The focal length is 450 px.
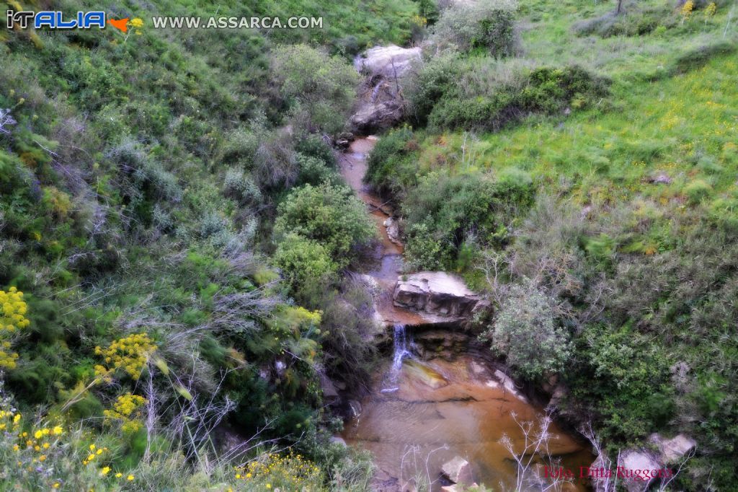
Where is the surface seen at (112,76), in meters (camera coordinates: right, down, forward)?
(-7.35, -4.86, 12.92)

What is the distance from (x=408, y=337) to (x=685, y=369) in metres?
6.69

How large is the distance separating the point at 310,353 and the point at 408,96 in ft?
47.5

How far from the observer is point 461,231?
48.7 ft

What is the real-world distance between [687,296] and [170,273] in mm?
11619

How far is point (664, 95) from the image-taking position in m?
16.0

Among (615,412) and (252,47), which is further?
(252,47)

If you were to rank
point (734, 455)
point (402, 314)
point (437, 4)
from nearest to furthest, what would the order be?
point (734, 455) < point (402, 314) < point (437, 4)

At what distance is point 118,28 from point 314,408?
533 inches

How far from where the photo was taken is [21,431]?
481cm

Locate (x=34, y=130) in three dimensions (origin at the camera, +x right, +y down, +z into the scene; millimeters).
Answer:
(-6599, -2271, 8922)

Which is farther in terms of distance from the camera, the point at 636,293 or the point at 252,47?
the point at 252,47

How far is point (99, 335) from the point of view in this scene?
22.8 ft

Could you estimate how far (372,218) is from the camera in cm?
1544

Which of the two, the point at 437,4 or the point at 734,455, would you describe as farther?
the point at 437,4

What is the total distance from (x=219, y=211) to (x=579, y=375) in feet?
33.4

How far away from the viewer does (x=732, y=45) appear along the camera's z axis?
16.6m

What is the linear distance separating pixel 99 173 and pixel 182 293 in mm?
3588

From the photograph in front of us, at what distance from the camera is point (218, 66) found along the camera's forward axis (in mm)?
17781

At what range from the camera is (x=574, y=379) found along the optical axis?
440 inches

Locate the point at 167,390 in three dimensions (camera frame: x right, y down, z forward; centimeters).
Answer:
(-314, 225, 704)

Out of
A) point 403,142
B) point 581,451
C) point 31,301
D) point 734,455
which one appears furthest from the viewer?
point 403,142

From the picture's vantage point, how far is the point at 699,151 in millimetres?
13164
